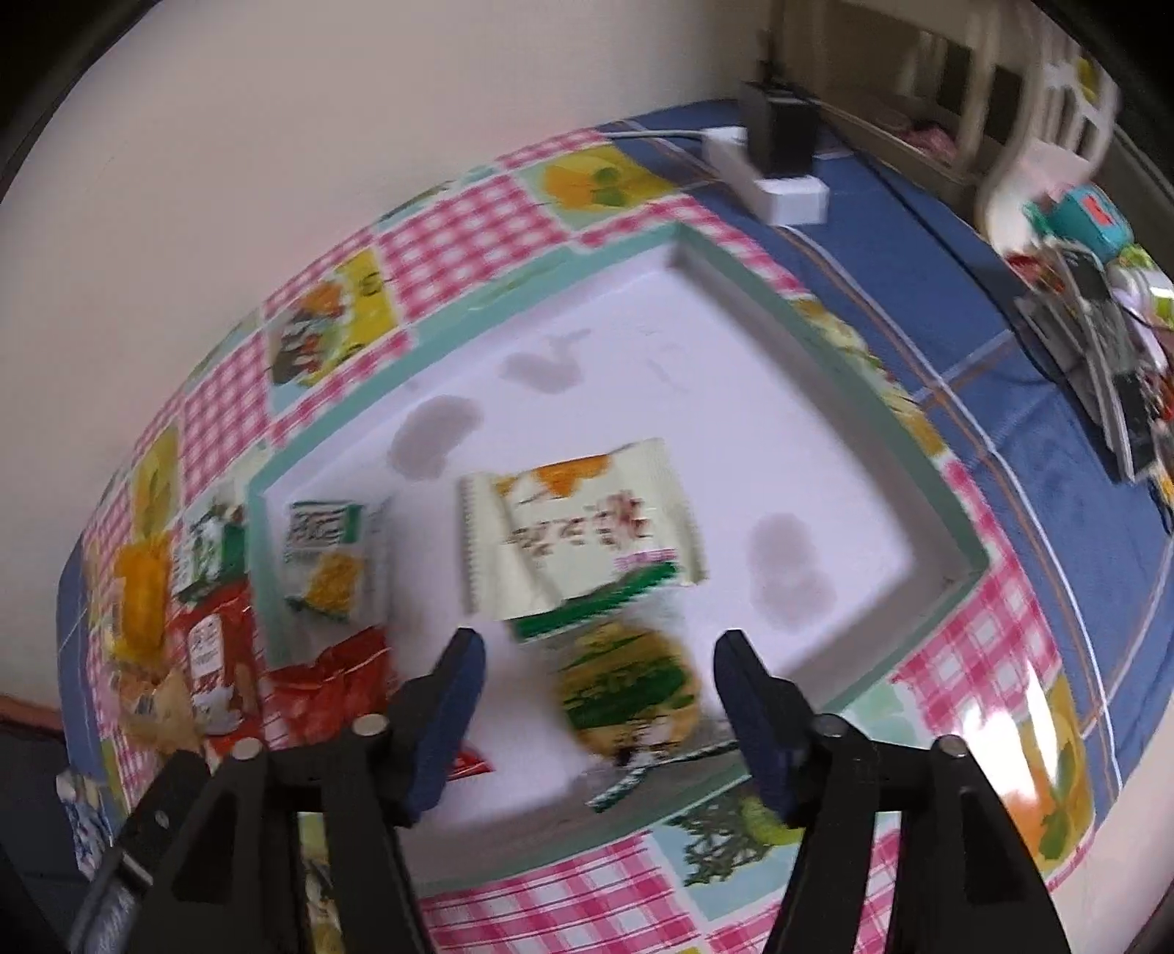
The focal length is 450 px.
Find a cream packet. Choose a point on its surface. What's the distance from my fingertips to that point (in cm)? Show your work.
Where the fingertips would meet: at (598, 641), depth ≈ 12.9 cm
Cream packet: at (580, 528), depth ≈ 16.4 cm
Ahead = object depth - fingertip depth = 16.4 - 12.9 = 3.5 cm
Right of the fingertips ≈ -0.6 cm
Down from the fingertips ≈ -3.2 cm
Total distance = sqrt(ahead^2 + right^2 + down^2) = sqrt(3.5^2 + (-0.6)^2 + (-3.2)^2) = 4.8 cm
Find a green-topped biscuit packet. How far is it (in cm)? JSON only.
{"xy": [624, 683], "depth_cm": 14.3}
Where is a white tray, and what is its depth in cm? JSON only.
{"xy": [931, 508], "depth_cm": 14.7}
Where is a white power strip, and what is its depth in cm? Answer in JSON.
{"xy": [778, 184], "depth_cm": 21.2}
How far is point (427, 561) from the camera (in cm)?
19.4
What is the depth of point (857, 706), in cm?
14.5
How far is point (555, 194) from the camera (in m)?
0.274
